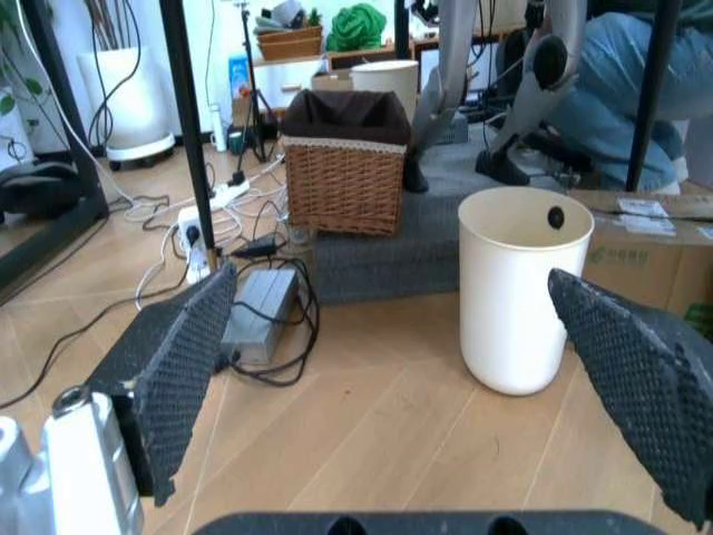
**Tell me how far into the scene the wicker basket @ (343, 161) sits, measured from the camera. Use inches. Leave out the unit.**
35.5

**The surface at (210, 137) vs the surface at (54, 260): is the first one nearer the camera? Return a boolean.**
False

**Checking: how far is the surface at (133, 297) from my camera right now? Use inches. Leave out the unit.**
43.2

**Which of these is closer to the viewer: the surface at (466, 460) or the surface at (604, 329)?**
surface at (604, 329)

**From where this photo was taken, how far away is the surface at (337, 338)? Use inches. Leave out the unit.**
34.5

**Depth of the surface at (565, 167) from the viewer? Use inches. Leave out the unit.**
52.2

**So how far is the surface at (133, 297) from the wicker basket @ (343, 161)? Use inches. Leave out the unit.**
28.8

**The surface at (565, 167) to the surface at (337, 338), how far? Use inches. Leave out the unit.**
40.4

